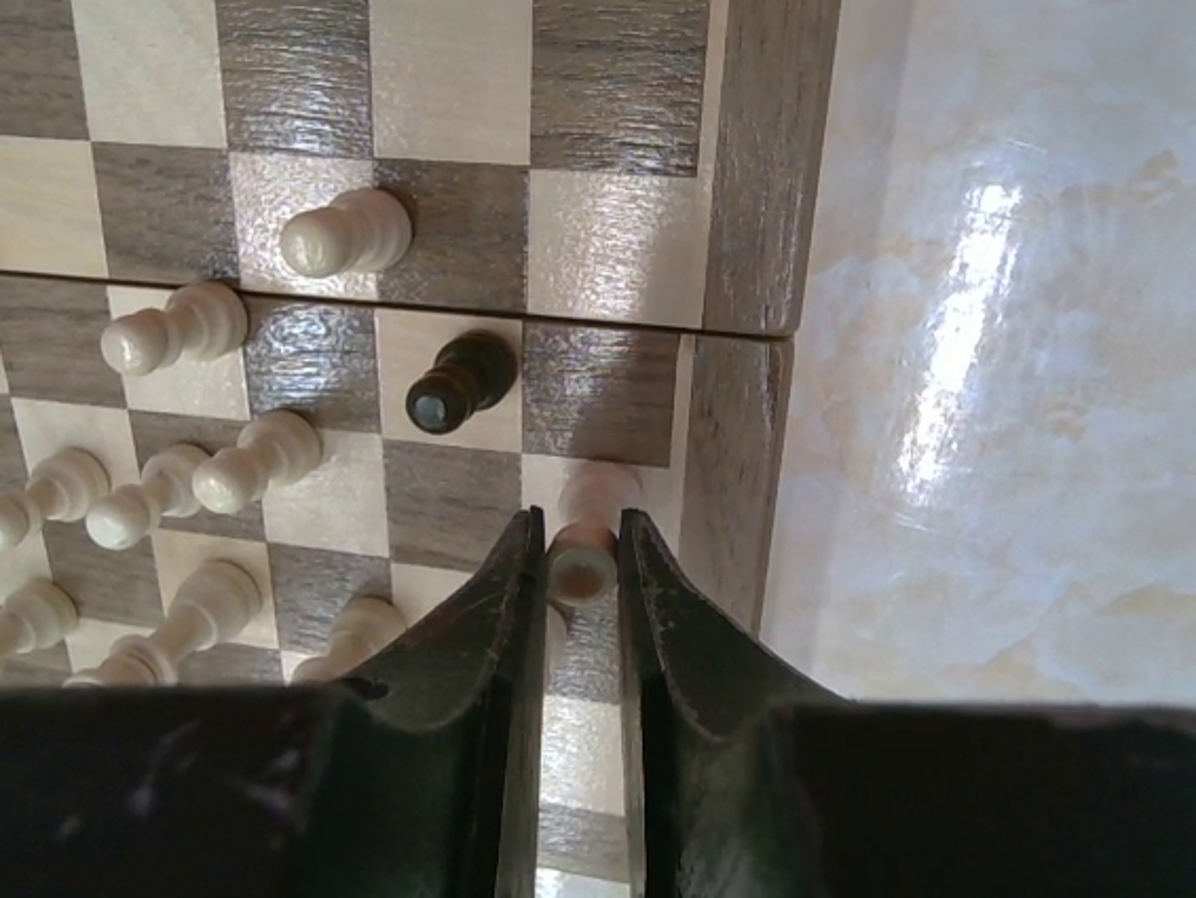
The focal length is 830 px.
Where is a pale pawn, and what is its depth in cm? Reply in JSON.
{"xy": [201, 322], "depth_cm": 16.1}
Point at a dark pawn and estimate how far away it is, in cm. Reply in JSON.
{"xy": [470, 379], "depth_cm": 14.8}
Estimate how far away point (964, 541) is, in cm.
18.8
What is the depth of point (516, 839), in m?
0.08
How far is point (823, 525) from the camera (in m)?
0.19
